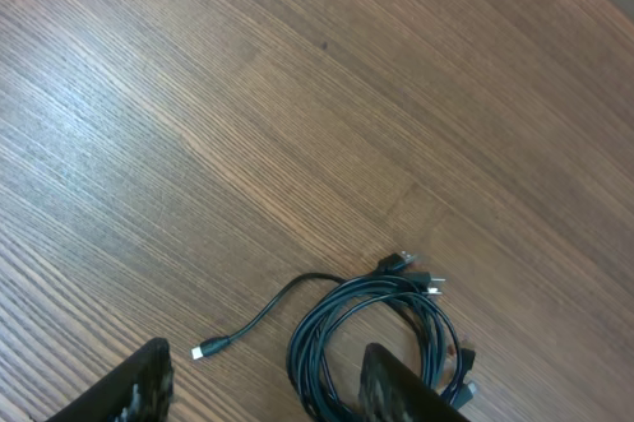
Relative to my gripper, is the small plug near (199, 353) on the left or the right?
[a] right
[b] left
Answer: b
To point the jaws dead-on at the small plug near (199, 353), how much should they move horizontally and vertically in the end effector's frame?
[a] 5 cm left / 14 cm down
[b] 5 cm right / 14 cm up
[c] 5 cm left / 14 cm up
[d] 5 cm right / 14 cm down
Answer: a
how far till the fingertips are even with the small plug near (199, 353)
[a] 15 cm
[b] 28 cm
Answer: a
